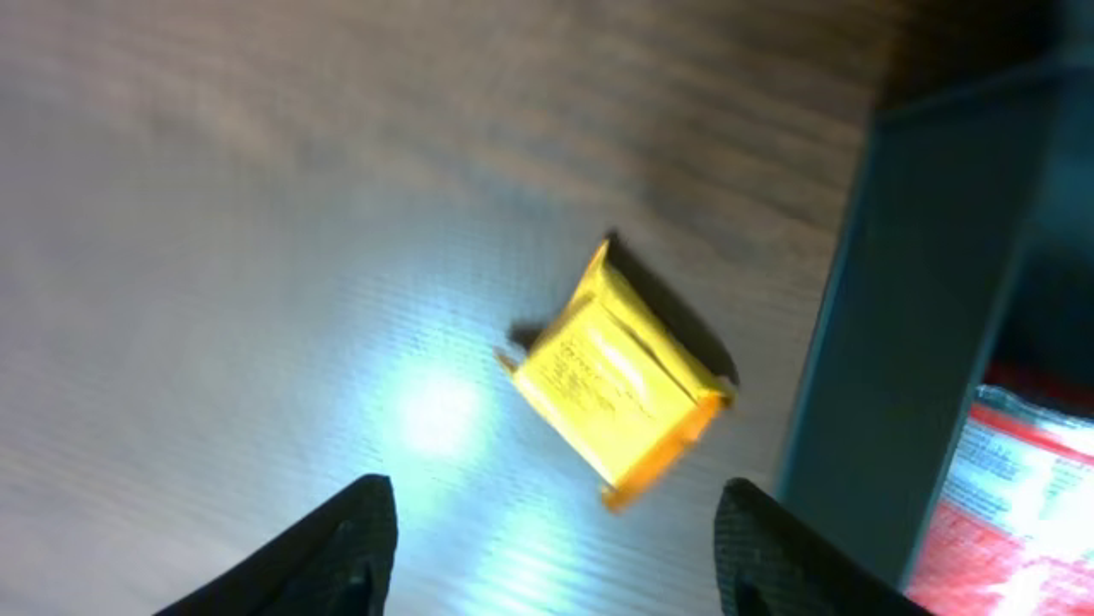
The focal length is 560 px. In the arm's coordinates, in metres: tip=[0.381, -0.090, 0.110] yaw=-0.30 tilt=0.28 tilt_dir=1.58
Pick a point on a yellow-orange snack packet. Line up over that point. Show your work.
Yellow-orange snack packet: at (624, 377)
Spot straight below the gripper: (572, 353)
Offset right in the image ≈ 0.018 m
Offset up in the image ≈ -0.008 m
Image right, in the arm's axes = (cos(yaw), sin(yaw)) = (cos(-0.30), sin(-0.30)) = (0.955, -0.296)
Image up, in the arm's axes = (-sin(yaw), cos(yaw)) = (0.296, 0.955)
Move = offset right · image right + offset up · image up = 0.018 · (0.955, -0.296) + (-0.008) · (0.296, 0.955) = (0.015, -0.013) m
New position = tip + move = (0.381, -0.090) + (0.015, -0.013) = (0.396, -0.103) m
Length of the move = √(0.015² + (-0.013)²) = 0.01985 m
Lined up to begin with (within 0.02 m)? 0.01985 < 0.02, so yes
